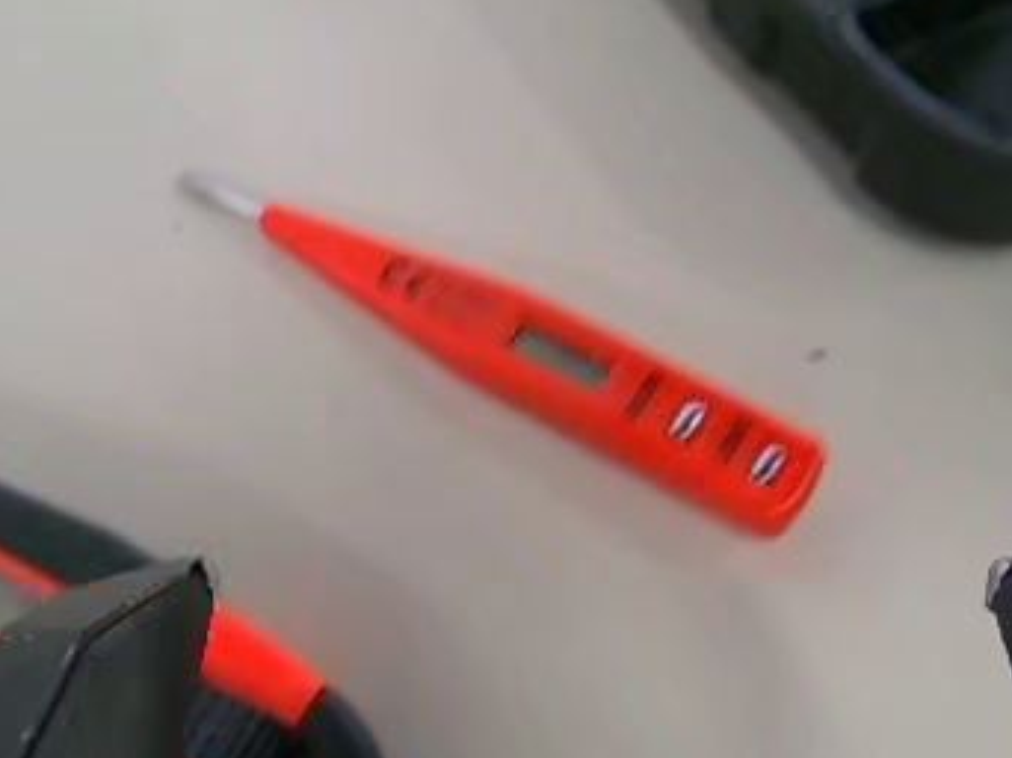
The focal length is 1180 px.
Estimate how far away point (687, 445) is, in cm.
17.6
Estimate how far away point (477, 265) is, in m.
0.201
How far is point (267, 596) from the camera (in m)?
0.180
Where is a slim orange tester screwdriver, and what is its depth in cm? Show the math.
Pixel: (510, 356)
Endpoints: (477, 386), (526, 292)
Size in the image = sqrt((526 - 477)**2 + (386 - 292)**2) = 106 px
Physical size ~ 1.7 cm
Depth = focal length * physical size / size in the image = 1180 * 1.7 / 106 = 18.9 cm
